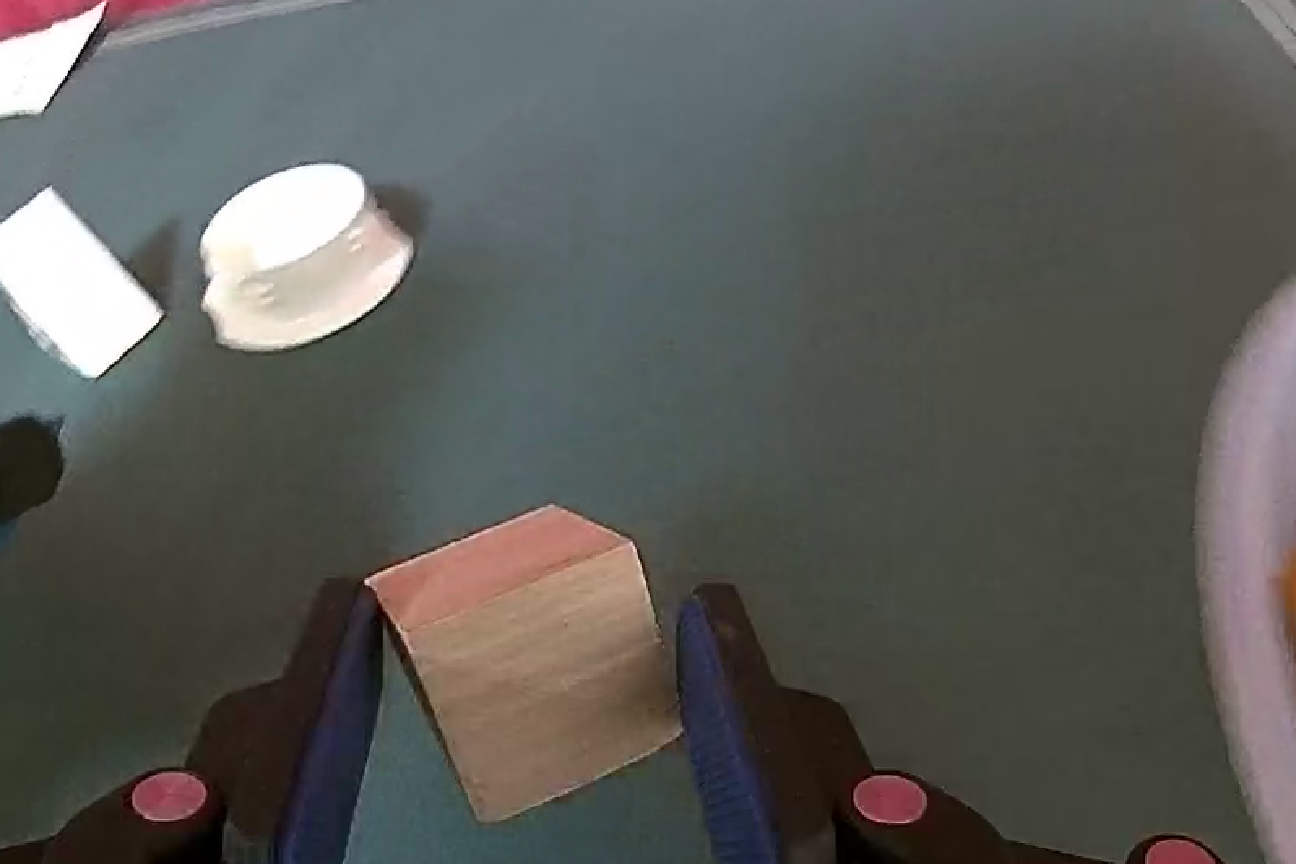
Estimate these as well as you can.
Using a heat-style depth colormap where near is light and far is dark, would the tan wooden cube at (541, 665) or the white wedge block at (70, 280) be the darker patch? Answer the white wedge block at (70, 280) or the tan wooden cube at (541, 665).
the white wedge block

The arm must reach the white wedge block at (70, 280), starting from the tan wooden cube at (541, 665); which direction across the image is that, left or right?
left

Suppose a bug flipped the camera feed horizontally. Would the tan wooden cube at (541, 665) then show up to the left or right of the white wedge block at (70, 280)?
left

